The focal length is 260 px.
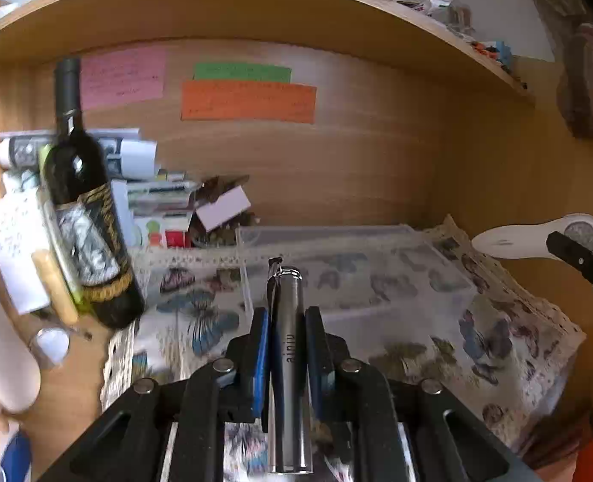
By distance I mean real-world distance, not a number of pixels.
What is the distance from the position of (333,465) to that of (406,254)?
37.3 centimetres

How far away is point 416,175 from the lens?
514mm

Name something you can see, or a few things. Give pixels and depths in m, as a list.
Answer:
- silver metal cylinder (288, 357): 0.095 m
- butterfly-print cloth (502, 328): 0.262 m

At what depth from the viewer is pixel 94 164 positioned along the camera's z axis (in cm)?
17.1

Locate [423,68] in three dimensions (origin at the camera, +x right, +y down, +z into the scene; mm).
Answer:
(211, -285, 327)

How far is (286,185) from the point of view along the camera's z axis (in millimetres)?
436

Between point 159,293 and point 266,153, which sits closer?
point 159,293

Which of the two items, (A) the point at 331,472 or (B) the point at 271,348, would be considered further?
(A) the point at 331,472

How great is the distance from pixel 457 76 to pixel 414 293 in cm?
35.4

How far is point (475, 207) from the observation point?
1.409 feet

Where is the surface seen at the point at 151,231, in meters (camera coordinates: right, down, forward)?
(-0.172, -0.012, 0.278)

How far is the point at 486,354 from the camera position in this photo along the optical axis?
9.70 inches

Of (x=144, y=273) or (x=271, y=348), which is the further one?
(x=144, y=273)

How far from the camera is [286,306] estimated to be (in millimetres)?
117

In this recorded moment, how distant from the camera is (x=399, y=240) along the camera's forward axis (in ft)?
1.562

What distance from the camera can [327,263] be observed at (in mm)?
396

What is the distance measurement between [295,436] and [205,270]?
280 mm

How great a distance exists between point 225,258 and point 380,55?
0.379 meters
